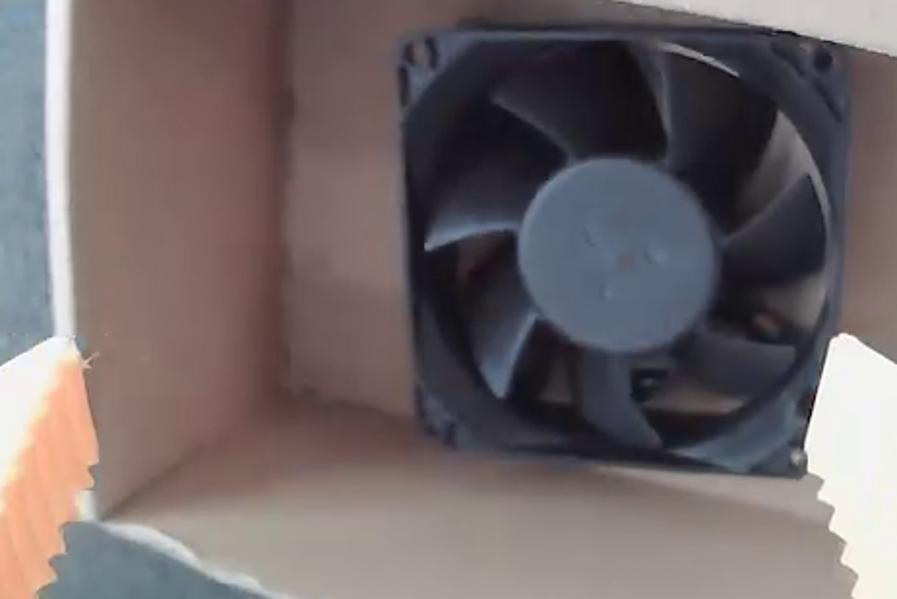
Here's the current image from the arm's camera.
The width of the black cooling fan is 9.4 cm.
The estimated depth of the open cardboard box from the camera is 23.0 cm.
The picture puts the black cooling fan at a depth of 21.7 cm.
